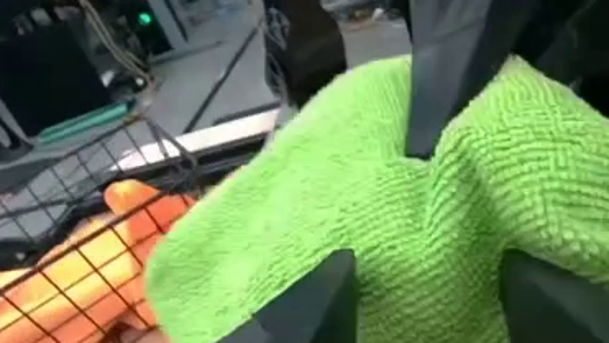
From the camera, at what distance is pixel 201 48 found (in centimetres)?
496.1

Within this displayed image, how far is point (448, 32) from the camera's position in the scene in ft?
0.45

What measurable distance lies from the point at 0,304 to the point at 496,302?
1.469 ft

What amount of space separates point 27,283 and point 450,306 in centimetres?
43.7

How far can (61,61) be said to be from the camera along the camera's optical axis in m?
4.15

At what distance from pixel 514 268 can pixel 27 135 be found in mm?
4762

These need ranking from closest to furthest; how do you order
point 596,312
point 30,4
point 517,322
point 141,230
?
point 596,312 → point 517,322 → point 141,230 → point 30,4

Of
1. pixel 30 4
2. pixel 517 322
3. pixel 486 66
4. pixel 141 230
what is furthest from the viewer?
pixel 30 4

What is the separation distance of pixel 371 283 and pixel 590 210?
44 millimetres

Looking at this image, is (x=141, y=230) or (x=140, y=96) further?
(x=140, y=96)

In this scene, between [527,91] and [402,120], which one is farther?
[402,120]

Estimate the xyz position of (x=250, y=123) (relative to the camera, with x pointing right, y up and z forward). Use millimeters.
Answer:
(-76, 70, 812)

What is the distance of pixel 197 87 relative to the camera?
407.0 cm

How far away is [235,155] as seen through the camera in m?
0.74

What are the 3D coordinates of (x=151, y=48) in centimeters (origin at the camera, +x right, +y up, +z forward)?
(-134.5, 110.4, 507.9)

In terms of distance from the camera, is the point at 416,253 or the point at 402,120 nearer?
the point at 416,253

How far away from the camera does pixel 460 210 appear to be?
10.2 centimetres

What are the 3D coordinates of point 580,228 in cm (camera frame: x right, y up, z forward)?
(4.9, -1.0, 8.9)

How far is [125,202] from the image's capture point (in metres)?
0.51

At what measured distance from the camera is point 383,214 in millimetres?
113

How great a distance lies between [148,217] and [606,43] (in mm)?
407

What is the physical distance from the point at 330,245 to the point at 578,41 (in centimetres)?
8.8

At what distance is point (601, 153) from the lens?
0.10m
